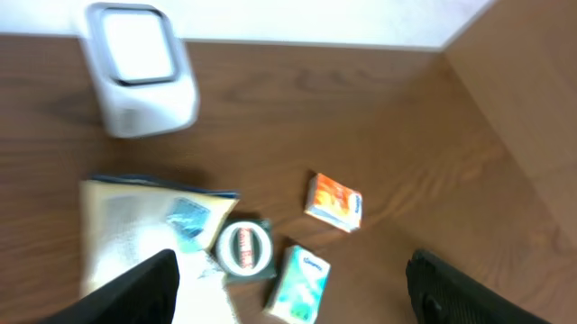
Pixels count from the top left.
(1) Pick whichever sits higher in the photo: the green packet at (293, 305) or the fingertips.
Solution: the fingertips
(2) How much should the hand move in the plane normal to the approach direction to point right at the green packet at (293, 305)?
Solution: right: 0.003 m, down: 0.184 m
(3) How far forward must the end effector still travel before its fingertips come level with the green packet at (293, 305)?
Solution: 0.128 m
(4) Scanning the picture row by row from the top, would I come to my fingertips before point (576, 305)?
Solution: yes
